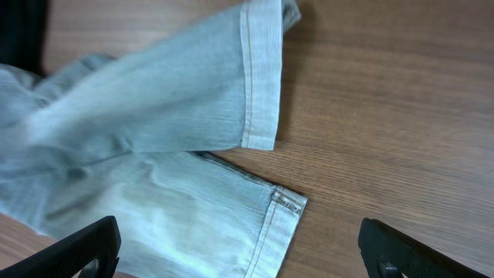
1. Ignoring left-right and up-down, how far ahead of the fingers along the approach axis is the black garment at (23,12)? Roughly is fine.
269 mm
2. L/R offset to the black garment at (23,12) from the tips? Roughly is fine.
left by 274 mm
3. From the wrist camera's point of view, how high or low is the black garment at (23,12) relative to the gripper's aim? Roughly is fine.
up by 85 mm
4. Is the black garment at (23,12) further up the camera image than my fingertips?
yes
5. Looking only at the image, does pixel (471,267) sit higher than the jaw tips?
no
